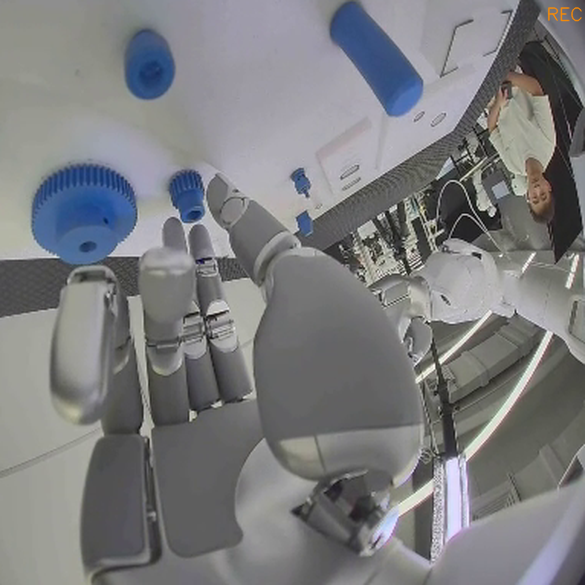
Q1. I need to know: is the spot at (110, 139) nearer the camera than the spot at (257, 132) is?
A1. yes

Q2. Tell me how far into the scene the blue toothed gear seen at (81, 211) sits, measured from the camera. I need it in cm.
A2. 5.9

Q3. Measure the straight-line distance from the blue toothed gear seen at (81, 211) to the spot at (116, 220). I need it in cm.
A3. 2.3

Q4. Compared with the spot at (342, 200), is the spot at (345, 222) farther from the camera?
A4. yes

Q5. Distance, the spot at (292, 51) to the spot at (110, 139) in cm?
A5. 8.6

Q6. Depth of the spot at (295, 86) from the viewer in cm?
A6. 8.6

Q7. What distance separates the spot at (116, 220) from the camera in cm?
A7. 8.2

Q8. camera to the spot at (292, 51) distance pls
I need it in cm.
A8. 6.6

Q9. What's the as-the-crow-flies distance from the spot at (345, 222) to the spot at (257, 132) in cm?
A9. 41.8

